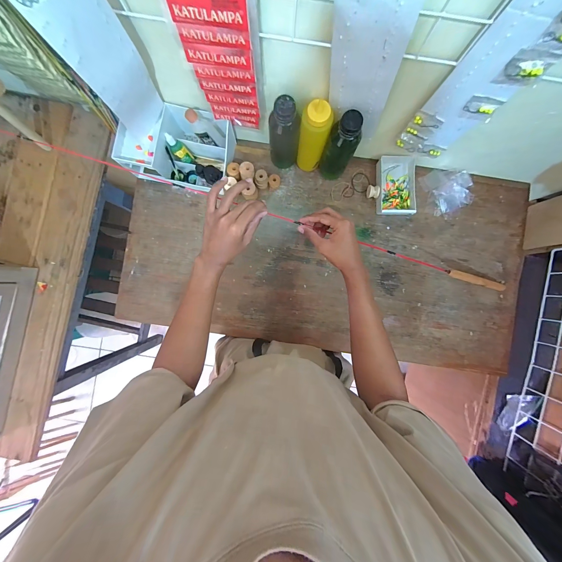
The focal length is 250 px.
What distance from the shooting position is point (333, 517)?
18.8cm

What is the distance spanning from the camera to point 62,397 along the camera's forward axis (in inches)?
48.32

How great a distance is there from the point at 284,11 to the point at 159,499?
0.541m

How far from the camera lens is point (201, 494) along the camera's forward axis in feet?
0.644

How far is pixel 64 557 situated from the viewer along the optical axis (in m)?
0.154

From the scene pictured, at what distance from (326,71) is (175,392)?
531 mm

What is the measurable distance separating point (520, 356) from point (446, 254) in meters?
0.342

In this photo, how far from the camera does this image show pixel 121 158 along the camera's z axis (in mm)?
552

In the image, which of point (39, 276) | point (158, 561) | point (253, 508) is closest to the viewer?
point (158, 561)

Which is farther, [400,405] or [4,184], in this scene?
[4,184]

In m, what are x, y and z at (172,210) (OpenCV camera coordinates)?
(-0.273, -0.178, 0.636)

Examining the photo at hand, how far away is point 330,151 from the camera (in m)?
0.531

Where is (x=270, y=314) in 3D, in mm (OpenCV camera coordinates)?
(-26, 82, 628)

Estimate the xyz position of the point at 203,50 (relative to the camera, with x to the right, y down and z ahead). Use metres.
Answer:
(-0.114, -0.337, 0.371)

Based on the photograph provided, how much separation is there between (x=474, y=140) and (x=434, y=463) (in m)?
0.587

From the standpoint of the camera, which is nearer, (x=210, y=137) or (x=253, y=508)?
(x=253, y=508)

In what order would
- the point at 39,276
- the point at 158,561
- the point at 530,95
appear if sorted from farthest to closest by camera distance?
1. the point at 39,276
2. the point at 530,95
3. the point at 158,561

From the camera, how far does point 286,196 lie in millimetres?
640

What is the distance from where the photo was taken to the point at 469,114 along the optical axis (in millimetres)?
418

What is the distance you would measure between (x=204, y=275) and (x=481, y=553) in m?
0.416

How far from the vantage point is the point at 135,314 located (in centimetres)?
62.8

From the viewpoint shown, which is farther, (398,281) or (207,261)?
(398,281)

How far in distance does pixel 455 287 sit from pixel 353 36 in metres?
0.567
